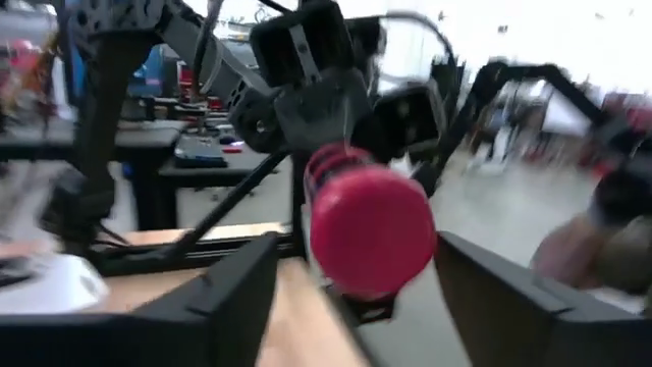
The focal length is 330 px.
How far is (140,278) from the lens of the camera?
20.87 inches

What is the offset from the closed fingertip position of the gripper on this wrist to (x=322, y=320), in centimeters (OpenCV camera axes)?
(-2.0, 17.1, 35.7)

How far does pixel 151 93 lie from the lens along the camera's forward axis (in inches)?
51.99

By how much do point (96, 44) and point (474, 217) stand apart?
354.6cm

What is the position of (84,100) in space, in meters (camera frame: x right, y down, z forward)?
(-0.324, -0.114, 0.431)

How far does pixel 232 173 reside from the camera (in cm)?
103.8

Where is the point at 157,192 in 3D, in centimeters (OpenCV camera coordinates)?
(-51.5, 1.6, 98.6)

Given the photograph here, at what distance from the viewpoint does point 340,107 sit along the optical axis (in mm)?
207

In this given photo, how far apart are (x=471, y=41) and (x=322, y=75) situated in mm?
4884

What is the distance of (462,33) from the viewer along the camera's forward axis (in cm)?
432.3

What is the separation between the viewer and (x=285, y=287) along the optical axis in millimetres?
541

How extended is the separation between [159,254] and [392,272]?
0.579 meters

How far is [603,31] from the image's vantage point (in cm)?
383.8

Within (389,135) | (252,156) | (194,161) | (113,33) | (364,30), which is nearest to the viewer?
(389,135)

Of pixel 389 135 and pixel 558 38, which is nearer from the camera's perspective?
pixel 389 135

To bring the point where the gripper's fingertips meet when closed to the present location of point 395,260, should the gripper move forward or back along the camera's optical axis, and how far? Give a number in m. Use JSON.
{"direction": "back", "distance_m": 0.032}

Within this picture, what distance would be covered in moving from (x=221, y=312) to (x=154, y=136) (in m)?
1.144

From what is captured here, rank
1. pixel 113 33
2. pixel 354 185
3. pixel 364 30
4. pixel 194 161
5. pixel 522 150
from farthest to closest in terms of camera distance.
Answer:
pixel 522 150 → pixel 194 161 → pixel 113 33 → pixel 364 30 → pixel 354 185

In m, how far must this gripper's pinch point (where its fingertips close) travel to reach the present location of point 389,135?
0.162

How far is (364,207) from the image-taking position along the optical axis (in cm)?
7.5

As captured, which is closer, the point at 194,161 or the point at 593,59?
the point at 194,161

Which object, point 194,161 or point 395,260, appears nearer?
point 395,260

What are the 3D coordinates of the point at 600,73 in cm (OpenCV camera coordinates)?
(329.3, -136.8, 395.7)

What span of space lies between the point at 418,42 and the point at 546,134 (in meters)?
2.641

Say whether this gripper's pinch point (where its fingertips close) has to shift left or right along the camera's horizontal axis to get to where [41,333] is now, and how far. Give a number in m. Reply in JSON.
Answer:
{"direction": "left", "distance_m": 0.041}

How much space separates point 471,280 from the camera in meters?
0.084

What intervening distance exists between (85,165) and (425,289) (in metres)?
2.010
